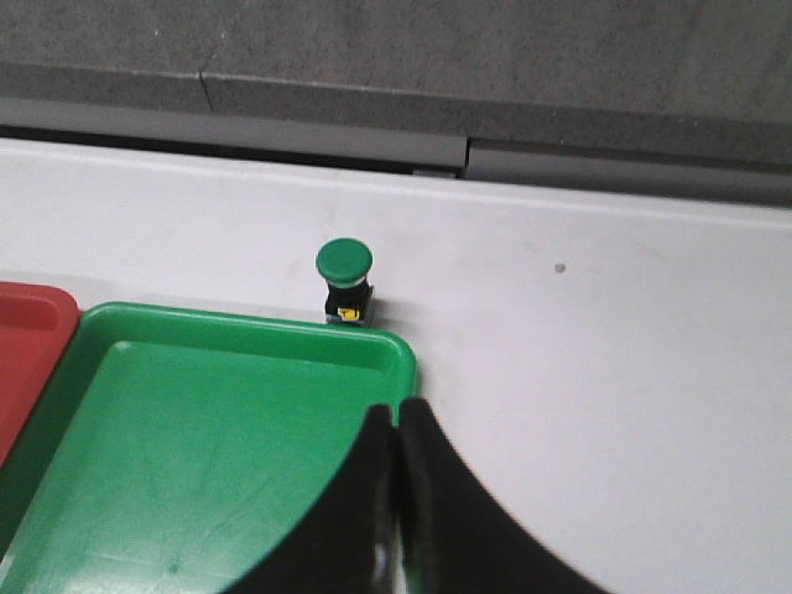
Which one's closer to my fingers, the red tray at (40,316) or the green button?
The green button
